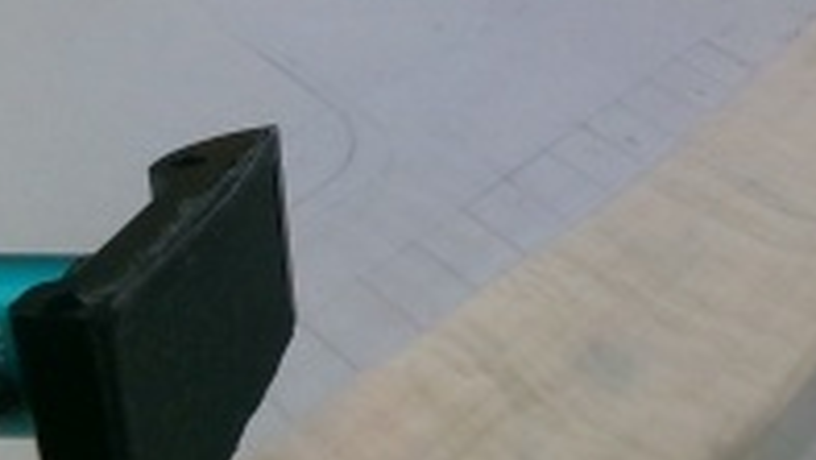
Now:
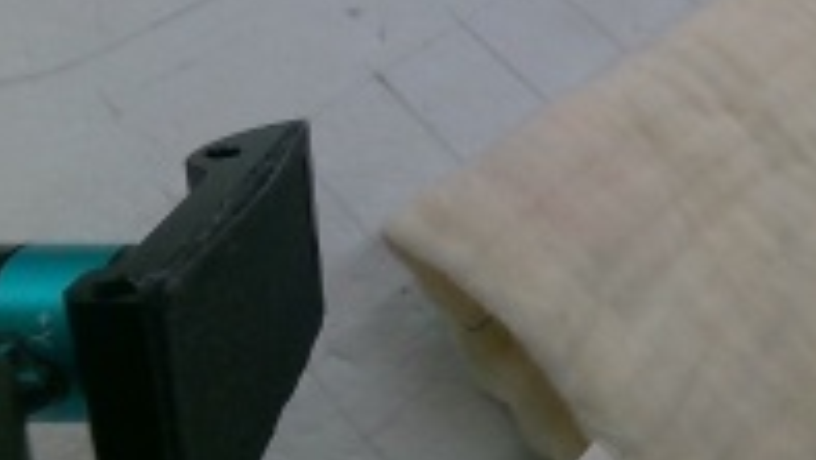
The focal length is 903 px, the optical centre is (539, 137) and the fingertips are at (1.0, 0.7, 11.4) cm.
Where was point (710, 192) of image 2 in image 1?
[468, 430]
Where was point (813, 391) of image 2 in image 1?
out of view
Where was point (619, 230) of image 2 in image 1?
out of view
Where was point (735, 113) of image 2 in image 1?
[487, 372]
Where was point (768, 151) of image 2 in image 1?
[511, 397]
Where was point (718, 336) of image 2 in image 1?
out of view
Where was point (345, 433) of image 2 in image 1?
out of view
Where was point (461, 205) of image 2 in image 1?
[284, 456]
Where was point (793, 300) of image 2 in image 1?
out of view
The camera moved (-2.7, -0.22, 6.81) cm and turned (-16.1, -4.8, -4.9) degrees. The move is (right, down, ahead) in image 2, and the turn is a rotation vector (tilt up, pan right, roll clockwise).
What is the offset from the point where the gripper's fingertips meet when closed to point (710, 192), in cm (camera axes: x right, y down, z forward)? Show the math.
Match in image 1: (468, 430)
Lens distortion: small
Without the rotation = (468, 430) rotated by (16.1, 4.8, 4.9) degrees = (533, 163)
Parallax in x = 533 - 710 = -177 px
Pixels from centre = 533 - 539 = -6 px
Depth = (focal length * move right - pixels from centre * move ahead) / parallax = (903 * (-2.7) - (-6) * 6.81) / (-177) = (-2438.1 - (-40.86)) / (-177) = -2397.24 / (-177) = 13.5 cm
Right of the camera = (x - centre x) * depth / focal length = (710 - 539) * 13.5 / 903 = 2.6 cm
Down from the camera = (y - centre y) * depth / focal length = (192 - 137) * 13.5 / 903 = 0.8 cm
From the fingertips = (right, down, depth) - fingertips = (2.6, 0.8, 13.5) - (1.0, 0.7, 11.4) = (1.6, 0.1, 2.1) cm
Between the fingers? no
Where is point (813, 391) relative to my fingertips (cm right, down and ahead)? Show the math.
Match in image 1: out of view, so can't triangulate
Depth by eye: about 11.9 cm
Right of the camera = (x - centre x) * depth / focal length = (813 - 539) * 11.9 / 903 = 3.6 cm
Down from the camera = (y - centre y) * depth / focal length = (391 - 137) * 11.9 / 903 = 3.3 cm
From the fingertips = (right, down, depth) - fingertips = (3.6, 3.3, 11.9) - (1.0, 0.7, 11.4) = (2.6, 2.6, 0.5) cm
Between the fingers? no
